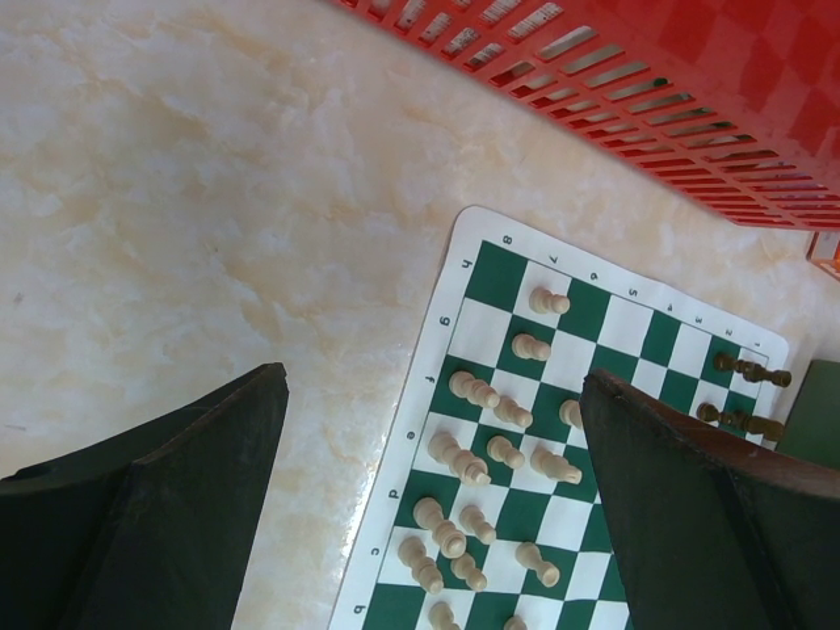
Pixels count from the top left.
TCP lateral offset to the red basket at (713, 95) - Right 4.9 inches
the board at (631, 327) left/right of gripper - Right
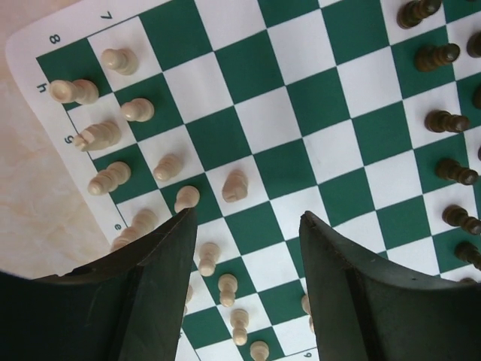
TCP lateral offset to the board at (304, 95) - Right 1.5 inches
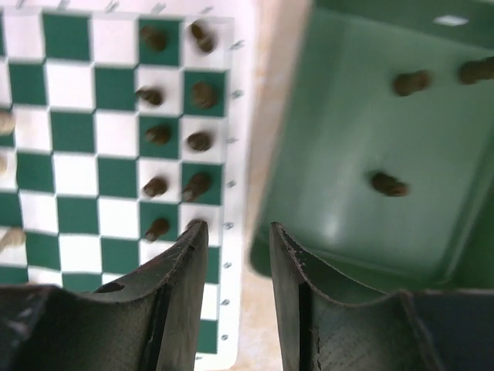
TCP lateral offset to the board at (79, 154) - Left 5.5 inches
